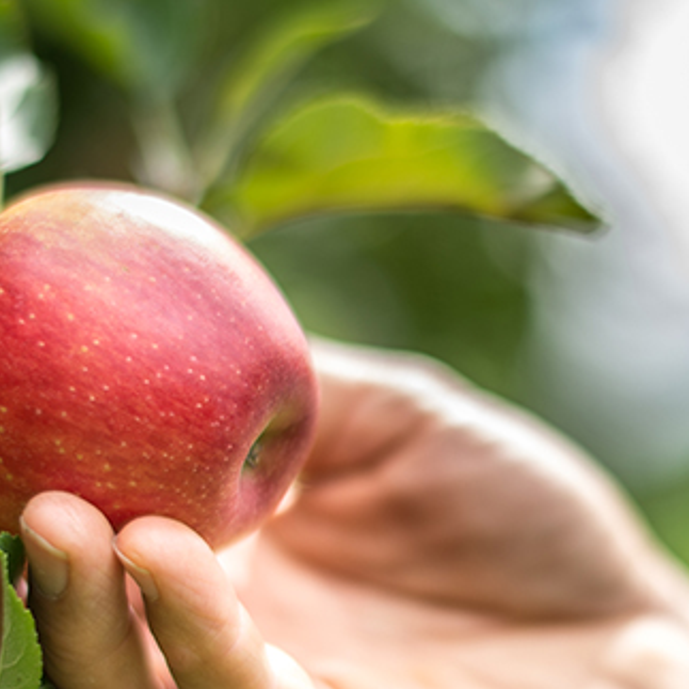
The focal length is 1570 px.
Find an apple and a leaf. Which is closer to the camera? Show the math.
Apple: pixel (114, 367), depth ≈ 25.3 cm
Leaf: pixel (391, 171), depth ≈ 32.6 cm
Depths: 25.3 < 32.6
Answer: apple
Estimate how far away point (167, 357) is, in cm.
25.6
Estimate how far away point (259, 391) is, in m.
0.265
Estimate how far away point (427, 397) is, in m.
0.358
